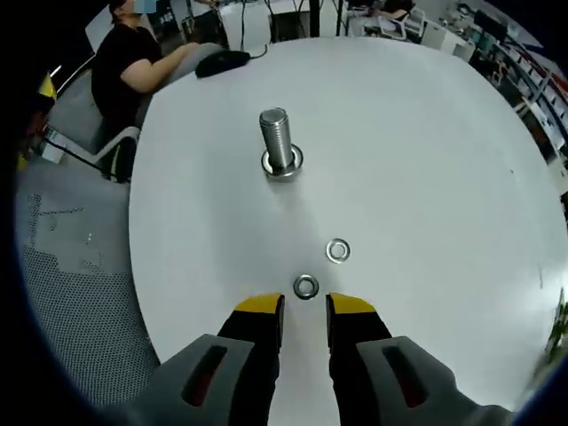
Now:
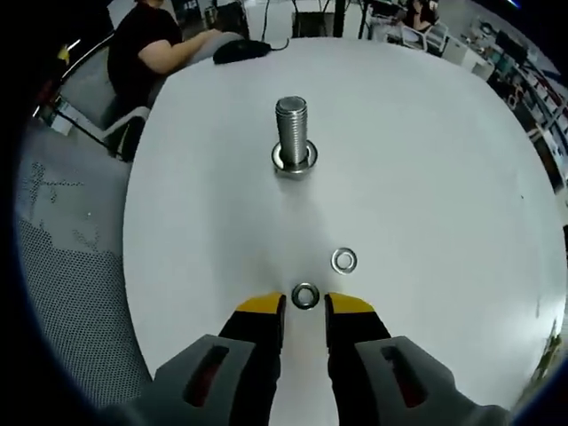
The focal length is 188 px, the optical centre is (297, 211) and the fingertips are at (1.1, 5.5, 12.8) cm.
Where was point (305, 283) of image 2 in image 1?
[305, 275]
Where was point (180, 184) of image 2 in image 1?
[179, 197]
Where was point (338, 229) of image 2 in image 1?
[330, 223]
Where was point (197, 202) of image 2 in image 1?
[196, 212]
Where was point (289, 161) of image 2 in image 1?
[278, 165]
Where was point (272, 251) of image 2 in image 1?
[271, 250]
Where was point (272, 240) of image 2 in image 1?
[270, 240]
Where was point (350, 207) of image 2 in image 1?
[339, 201]
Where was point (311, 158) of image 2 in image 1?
[297, 160]
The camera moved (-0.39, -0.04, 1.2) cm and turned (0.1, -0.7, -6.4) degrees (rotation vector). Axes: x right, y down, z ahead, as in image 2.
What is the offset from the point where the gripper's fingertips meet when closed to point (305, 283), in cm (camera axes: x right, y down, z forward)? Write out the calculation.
Same point in image 1: (305, 275)
Lens distortion: small
With the camera's turn undone = (305, 275) rotated by (-0.1, 0.7, 6.4) degrees = (300, 276)
Disparity in y = 276 - 283 = -7 px, too small to triangulate
Estimated depth ~ 12.8 cm
Right of the camera ~ 0.5 cm
Down from the camera ~ 5.1 cm
From the fingertips = (right, down, depth) - fingertips = (0.5, 5.1, 12.8) - (1.1, 5.5, 12.8) = (-0.6, -0.4, 0.0) cm
Would closing now pinch that exact spot? yes
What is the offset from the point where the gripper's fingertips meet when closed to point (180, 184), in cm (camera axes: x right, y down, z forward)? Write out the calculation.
Same point in image 1: (179, 197)
Lens distortion: too large to triangulate
Estimated depth ~ 15.9 cm
Right of the camera ~ -11.6 cm
Down from the camera ~ -2.8 cm
From the fingertips = (right, down, depth) - fingertips = (-11.6, -2.8, 15.9) - (1.1, 5.5, 12.8) = (-12.7, -8.3, 3.1) cm
Would closing now pinch that exact spot? no
